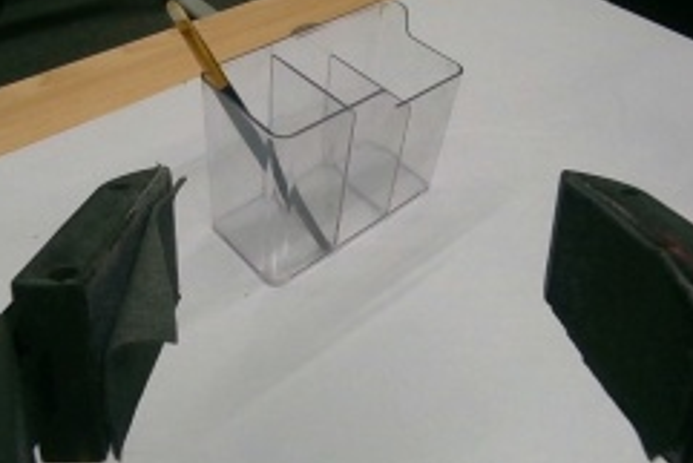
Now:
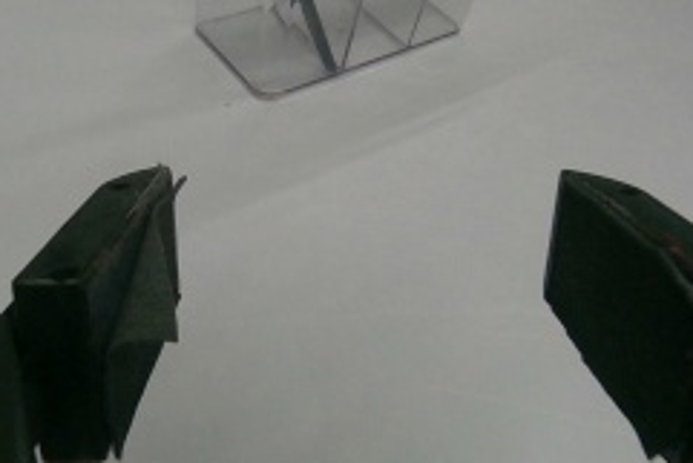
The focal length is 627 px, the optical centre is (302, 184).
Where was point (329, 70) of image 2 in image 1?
[323, 249]
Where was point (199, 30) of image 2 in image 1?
[216, 226]
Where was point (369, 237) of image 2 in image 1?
[370, 400]
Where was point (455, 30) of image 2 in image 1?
[425, 187]
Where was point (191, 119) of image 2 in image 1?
[220, 313]
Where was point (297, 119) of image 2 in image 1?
[303, 299]
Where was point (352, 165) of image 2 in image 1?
[351, 335]
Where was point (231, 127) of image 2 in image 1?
[252, 316]
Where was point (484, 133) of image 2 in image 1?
[456, 285]
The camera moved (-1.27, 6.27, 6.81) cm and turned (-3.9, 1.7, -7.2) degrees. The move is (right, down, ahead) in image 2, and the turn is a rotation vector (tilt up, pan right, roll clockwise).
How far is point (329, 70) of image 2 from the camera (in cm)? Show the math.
Same point in image 1: (323, 249)
Lens distortion: small
Without the rotation = (323, 249) rotated by (3.9, -1.7, 7.2) degrees = (299, 207)
Disparity in y = 207 - 70 = 137 px
Pixels from centre = 207 - 184 = 23 px
Depth = (focal length × move down - pixels from centre × move ahead) / disparity = (627 × 6.27 - 23 × 6.81) / 137 = (3931.29 - 156.63) / 137 = 3774.66 / 137 = 27.6 cm
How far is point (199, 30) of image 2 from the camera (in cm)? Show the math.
Same point in image 1: (216, 226)
Lens distortion: small
Without the rotation = (216, 226) rotated by (3.9, -1.7, 7.2) degrees = (195, 171)
Disparity in y = 171 - 30 = 141 px
Pixels from centre = 171 - 184 = -13 px
Depth = (focal length × move down - pixels from centre × move ahead) / disparity = (627 × 6.27 - (-13) × 6.81) / 141 = (3931.29 - (-88.53)) / 141 = 4019.82 / 141 = 28.5 cm
